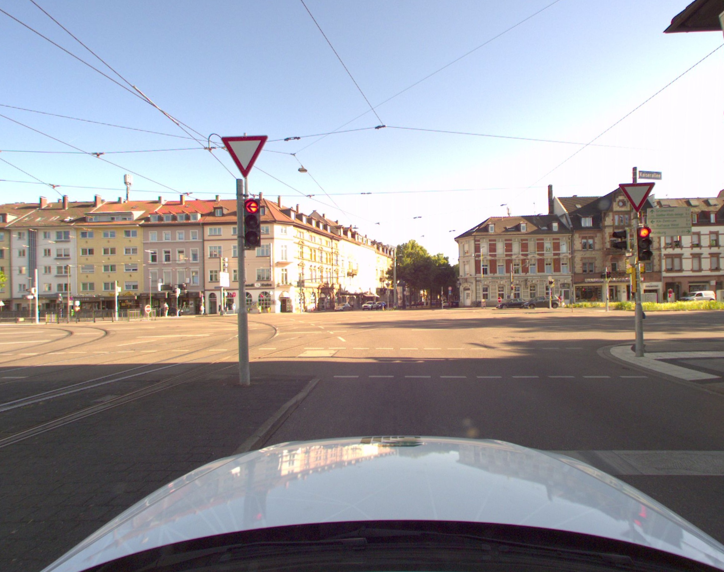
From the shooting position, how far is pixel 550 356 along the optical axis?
29.2 feet

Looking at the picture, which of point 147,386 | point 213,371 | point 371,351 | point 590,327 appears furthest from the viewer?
point 590,327

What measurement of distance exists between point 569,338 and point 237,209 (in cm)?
1159

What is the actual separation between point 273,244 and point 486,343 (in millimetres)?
51744

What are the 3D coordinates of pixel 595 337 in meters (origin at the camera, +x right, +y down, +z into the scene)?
(8.31, 1.81, 12.42)

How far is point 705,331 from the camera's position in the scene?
13.3 m

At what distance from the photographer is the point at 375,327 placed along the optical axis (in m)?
18.2

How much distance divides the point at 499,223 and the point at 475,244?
6.34 meters

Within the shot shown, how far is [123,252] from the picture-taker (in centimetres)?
6150

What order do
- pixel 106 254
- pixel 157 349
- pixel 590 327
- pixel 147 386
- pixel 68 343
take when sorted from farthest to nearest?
pixel 106 254 → pixel 590 327 → pixel 68 343 → pixel 157 349 → pixel 147 386

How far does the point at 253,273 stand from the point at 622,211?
58042mm

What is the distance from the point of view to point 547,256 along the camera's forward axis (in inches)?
2183

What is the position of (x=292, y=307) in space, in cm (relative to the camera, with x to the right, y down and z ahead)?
(-1092, 344, 5960)

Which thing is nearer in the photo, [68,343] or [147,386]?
[147,386]

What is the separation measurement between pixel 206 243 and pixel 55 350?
1995 inches

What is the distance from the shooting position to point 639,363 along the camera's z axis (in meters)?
7.76

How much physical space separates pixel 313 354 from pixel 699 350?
9.63 m

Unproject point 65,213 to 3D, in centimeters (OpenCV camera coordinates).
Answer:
(-4947, -1197, 6566)

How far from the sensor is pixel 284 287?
59.6 m

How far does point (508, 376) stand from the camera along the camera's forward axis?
6.80 meters

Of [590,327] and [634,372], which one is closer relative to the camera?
[634,372]

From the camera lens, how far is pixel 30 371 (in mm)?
8509

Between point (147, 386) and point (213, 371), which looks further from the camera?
point (213, 371)
